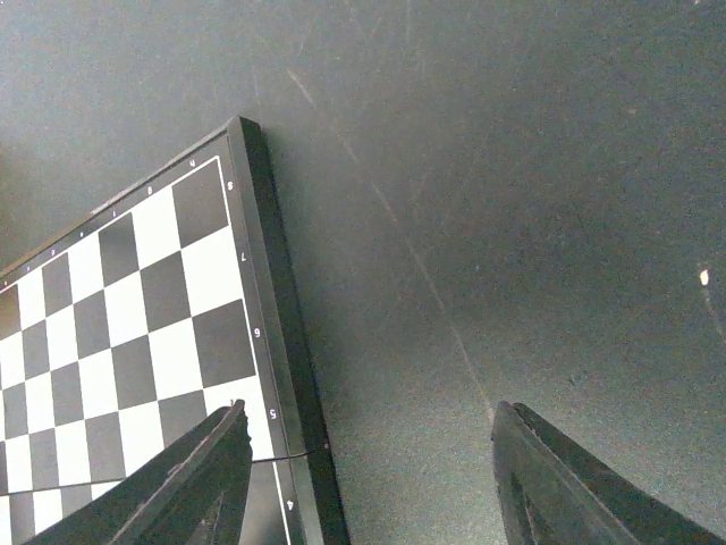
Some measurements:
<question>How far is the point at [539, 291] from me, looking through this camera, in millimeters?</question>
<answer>138 mm.</answer>
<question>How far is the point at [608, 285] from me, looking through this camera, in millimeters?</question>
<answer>128 mm.</answer>
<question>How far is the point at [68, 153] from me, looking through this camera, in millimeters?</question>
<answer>290 mm.</answer>
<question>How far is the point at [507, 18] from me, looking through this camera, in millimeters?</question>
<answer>148 mm.</answer>
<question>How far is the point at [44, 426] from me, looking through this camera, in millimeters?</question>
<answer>253 mm.</answer>
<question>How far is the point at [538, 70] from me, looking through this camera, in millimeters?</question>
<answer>142 mm.</answer>
